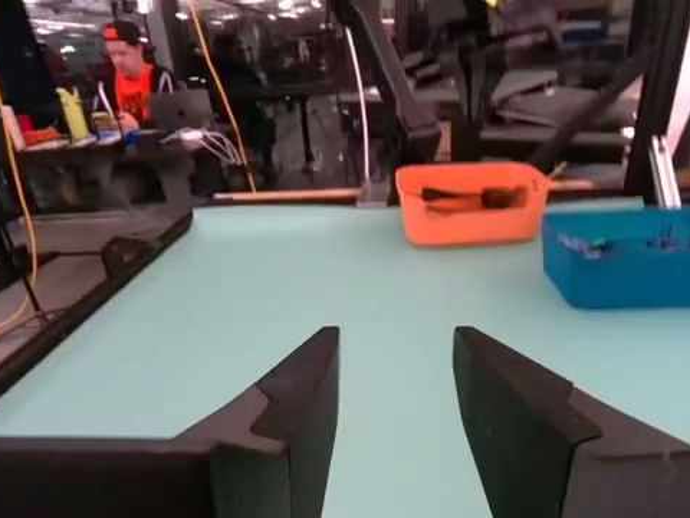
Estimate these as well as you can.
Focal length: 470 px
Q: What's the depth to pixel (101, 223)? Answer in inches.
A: 138.6 inches
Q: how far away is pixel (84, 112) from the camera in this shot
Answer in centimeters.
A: 239.0 centimeters
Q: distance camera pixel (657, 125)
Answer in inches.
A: 26.3 inches
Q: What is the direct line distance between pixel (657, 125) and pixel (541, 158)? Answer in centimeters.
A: 16.5 centimeters
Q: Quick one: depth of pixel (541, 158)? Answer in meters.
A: 0.711 meters
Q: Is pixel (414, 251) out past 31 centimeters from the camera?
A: Yes
